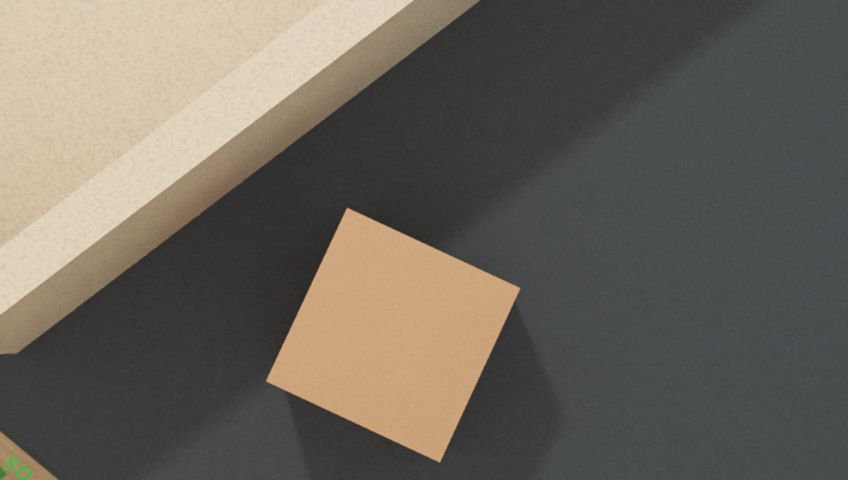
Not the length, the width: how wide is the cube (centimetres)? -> 5 cm
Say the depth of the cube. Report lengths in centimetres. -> 47 cm
